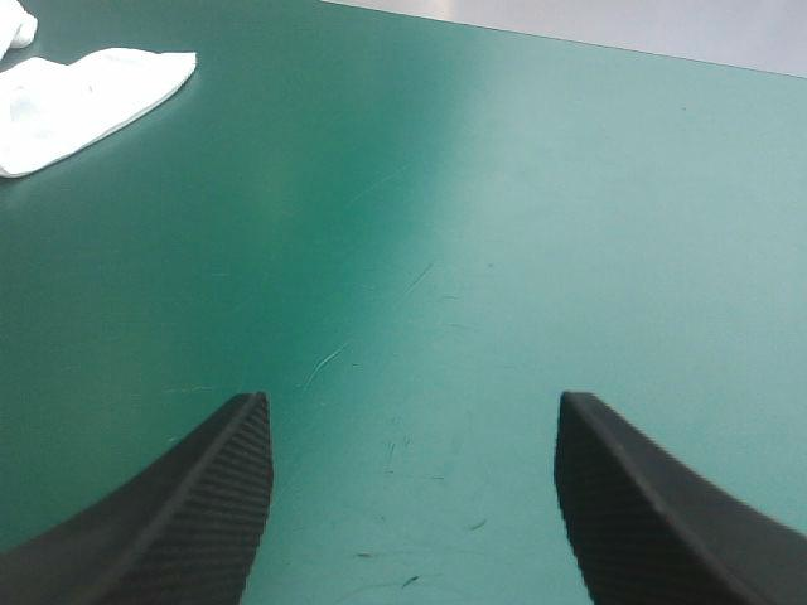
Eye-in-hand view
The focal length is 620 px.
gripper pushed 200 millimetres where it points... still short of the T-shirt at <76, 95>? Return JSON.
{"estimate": true}
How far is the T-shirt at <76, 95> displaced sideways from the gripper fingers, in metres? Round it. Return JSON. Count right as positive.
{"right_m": -0.24}
